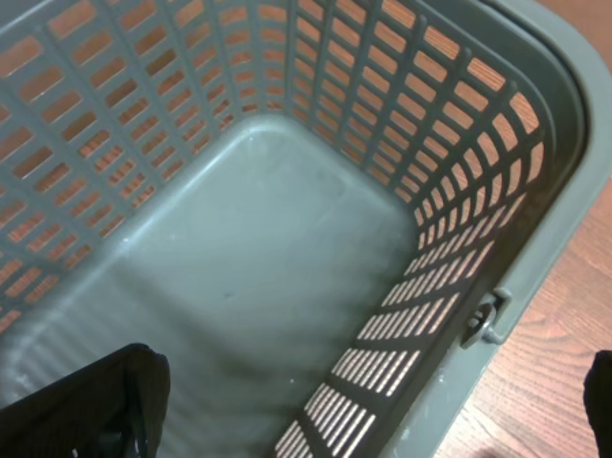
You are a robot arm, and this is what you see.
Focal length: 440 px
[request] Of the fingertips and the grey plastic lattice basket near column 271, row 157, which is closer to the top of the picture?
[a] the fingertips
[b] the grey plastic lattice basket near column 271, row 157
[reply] [b]
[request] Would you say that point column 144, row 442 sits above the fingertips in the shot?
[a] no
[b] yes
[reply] [a]
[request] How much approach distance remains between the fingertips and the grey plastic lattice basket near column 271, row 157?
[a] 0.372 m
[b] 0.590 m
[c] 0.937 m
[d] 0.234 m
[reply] [a]
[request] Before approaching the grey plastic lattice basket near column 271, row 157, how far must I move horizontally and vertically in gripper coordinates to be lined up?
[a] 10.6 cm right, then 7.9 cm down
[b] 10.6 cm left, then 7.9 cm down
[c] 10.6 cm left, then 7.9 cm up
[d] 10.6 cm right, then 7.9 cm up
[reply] [b]
